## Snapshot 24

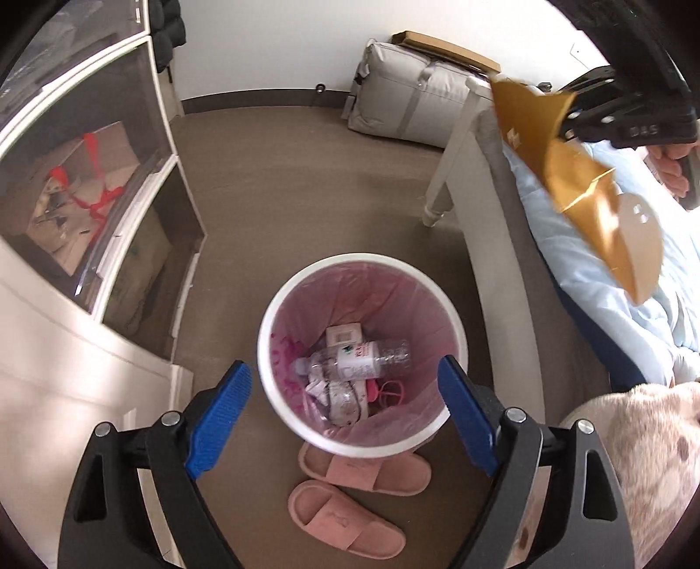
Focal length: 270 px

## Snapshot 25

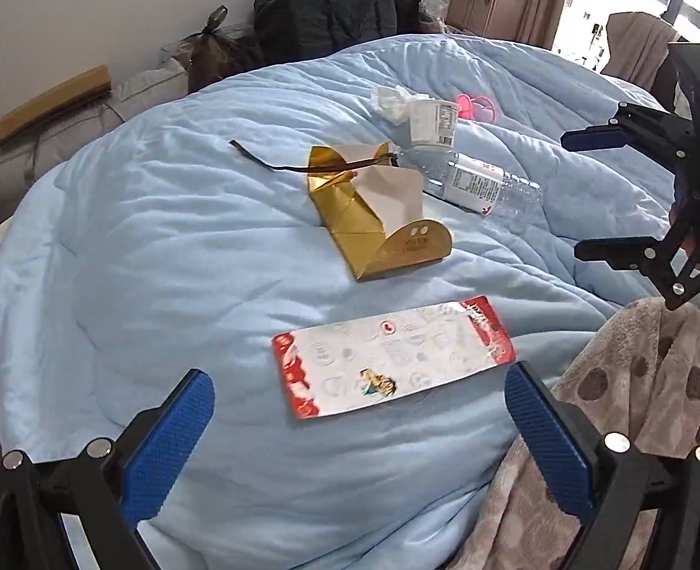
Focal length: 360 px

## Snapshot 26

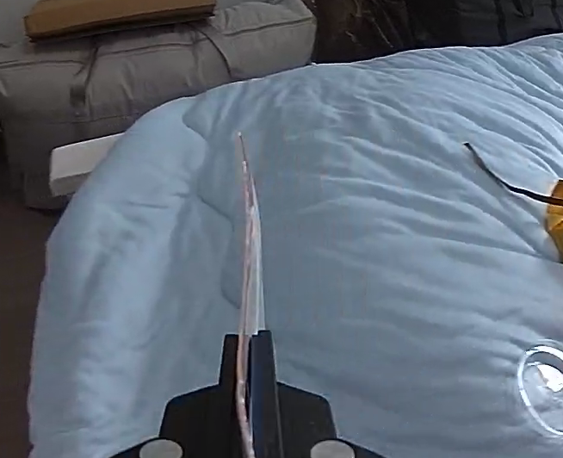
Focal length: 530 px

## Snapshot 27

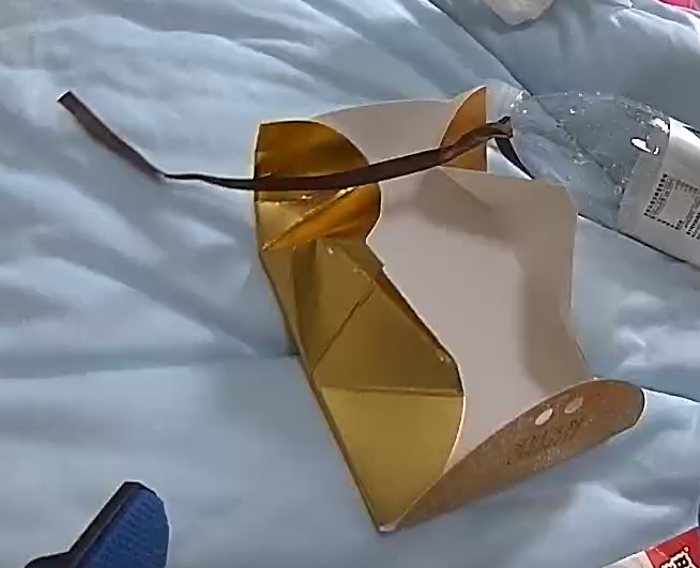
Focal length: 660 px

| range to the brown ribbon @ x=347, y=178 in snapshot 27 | 22.0cm |
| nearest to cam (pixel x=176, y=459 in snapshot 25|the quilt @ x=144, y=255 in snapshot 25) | pixel x=176, y=459 in snapshot 25 |
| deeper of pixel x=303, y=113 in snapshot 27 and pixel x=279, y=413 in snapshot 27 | pixel x=303, y=113 in snapshot 27 |
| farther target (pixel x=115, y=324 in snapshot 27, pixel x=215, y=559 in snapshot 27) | pixel x=115, y=324 in snapshot 27 |
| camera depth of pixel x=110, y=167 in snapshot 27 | 23.0cm |
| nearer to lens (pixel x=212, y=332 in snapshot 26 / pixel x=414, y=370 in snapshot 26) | pixel x=414, y=370 in snapshot 26 |
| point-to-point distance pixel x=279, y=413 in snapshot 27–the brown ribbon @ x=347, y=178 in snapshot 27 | 8.1cm |
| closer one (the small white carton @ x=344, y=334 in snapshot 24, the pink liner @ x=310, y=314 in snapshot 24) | the pink liner |
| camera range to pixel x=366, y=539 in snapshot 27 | 18.7cm |
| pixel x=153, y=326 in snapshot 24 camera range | 51.1cm |
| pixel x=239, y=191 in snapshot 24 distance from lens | 77.0cm |
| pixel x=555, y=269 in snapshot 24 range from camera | 20.0cm |
